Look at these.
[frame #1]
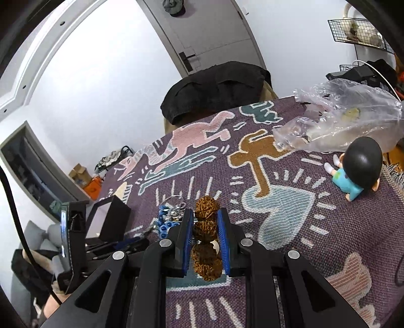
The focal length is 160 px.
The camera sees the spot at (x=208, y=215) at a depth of 4.9 inches.
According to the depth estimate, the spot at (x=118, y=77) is 51.2 inches from the camera.
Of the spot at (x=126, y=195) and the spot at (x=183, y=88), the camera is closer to the spot at (x=126, y=195).
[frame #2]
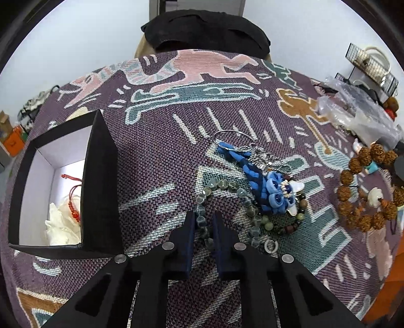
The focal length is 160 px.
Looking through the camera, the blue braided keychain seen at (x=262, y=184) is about 5.0 inches away.
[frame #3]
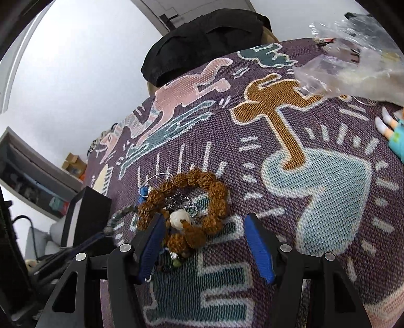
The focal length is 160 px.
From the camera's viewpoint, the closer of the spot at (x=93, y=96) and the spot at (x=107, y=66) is the spot at (x=107, y=66).
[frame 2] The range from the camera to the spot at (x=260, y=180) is 5.0 inches.
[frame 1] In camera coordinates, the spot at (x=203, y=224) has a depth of 4.6 inches.
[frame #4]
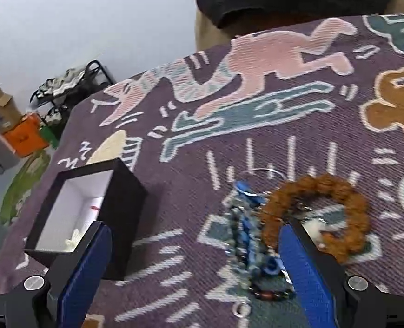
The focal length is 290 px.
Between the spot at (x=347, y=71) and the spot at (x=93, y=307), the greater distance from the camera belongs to the spot at (x=347, y=71).
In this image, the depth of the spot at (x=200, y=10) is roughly 22.9 inches.
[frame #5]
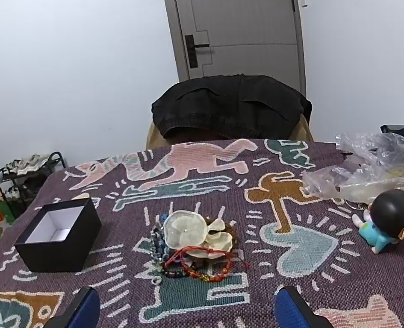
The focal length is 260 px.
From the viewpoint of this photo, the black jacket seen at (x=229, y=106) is 32.0 inches away.
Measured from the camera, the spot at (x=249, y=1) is 61.0 inches away.
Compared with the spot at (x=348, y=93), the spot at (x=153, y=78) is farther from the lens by 21.7 inches.
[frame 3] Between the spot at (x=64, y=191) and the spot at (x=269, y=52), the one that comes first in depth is the spot at (x=269, y=52).
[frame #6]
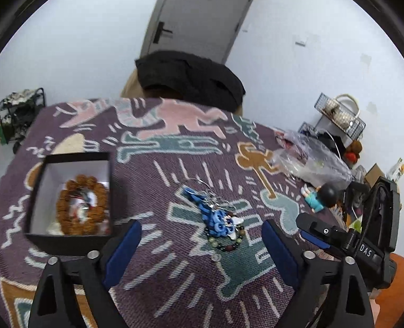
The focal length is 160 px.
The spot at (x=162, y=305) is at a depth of 4.8 inches.
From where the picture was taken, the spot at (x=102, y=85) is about 48.8 inches away.
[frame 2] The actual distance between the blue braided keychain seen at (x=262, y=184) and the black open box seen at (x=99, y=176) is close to 5.1 inches.
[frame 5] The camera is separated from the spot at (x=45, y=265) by 12.8 inches.
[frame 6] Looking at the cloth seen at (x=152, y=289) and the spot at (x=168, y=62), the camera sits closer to the cloth seen at (x=152, y=289).
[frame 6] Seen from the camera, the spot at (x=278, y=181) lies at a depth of 14.5 inches.
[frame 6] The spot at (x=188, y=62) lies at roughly 22.4 inches from the camera.
